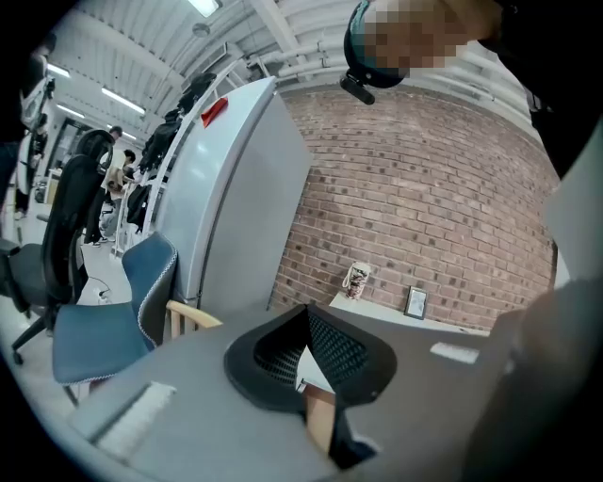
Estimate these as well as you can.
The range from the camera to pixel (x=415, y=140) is 25.7 in.
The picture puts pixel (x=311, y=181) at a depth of 34.9 in.
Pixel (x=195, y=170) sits 15.4 in from the camera.
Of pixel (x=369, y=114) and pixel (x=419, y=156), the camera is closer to pixel (x=419, y=156).
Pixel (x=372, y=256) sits 27.5 in from the camera.
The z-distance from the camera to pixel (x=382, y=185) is 28.1 in.
